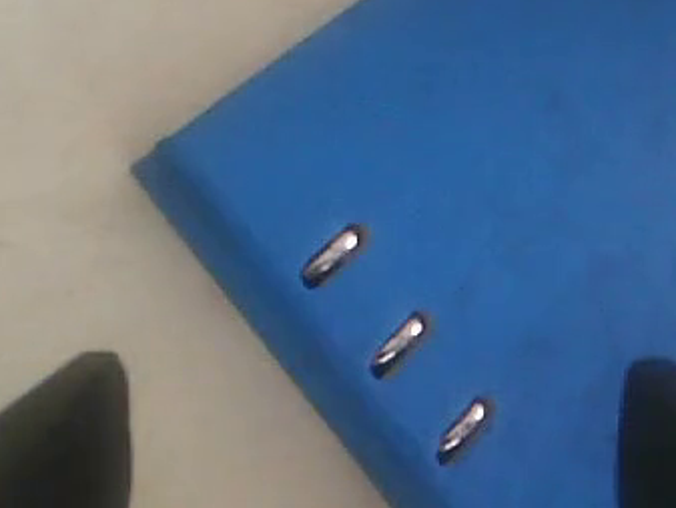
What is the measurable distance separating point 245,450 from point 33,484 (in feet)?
0.292

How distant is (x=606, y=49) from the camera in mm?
190

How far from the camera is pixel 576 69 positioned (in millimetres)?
187

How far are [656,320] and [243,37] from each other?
0.316 feet

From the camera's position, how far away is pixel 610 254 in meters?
0.187

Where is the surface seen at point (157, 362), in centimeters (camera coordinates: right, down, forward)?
(-3.1, 1.9, 17.3)

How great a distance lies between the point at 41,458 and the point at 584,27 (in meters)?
0.137

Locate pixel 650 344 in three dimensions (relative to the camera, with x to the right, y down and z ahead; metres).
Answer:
(0.061, 0.018, 0.189)

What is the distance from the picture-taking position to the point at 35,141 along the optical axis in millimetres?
170

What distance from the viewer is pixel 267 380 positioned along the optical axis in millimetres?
180

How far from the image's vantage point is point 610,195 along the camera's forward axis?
18.8cm

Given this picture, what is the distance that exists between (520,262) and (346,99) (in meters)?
0.044

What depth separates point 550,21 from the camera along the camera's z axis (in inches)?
7.32

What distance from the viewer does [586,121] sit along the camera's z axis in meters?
0.187

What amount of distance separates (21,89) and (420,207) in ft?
0.231

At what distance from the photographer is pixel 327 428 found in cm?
18.3

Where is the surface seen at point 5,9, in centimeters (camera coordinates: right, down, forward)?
(-5.6, -4.1, 17.0)
